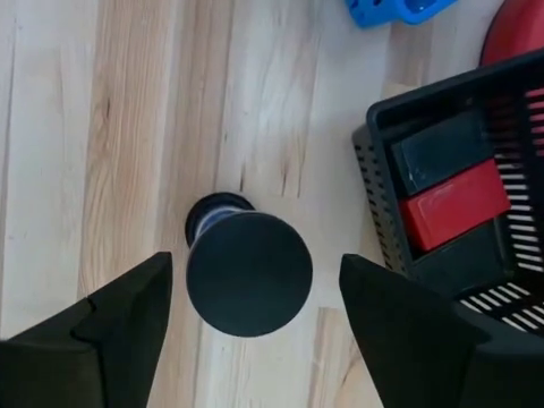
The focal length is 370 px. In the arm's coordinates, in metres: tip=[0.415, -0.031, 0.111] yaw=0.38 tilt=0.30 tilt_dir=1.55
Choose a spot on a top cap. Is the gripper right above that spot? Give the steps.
Top cap: at (249, 275)
Spot straight below the gripper: (245, 253)
Offset right in the image ~ 0.001 m
Offset up in the image ~ -0.009 m
Image right, in the arm's axes = (cos(yaw), sin(yaw)) = (cos(0.38), sin(0.38)) = (0.929, 0.371)
Image up, in the arm's axes = (-sin(yaw), cos(yaw)) = (-0.371, 0.929)
Move = offset right * image right + offset up * image up = 0.001 * (0.929, 0.371) + (-0.009) * (-0.371, 0.929) = (0.004, -0.008) m
Target = tip + move = (0.415, -0.031) + (0.004, -0.008) = (0.419, -0.039) m
Distance to move = sqrt(0.004**2 + (-0.008)**2) = 0.009 m
Lined up (within 0.02 m)? 0.009 < 0.02, so yes
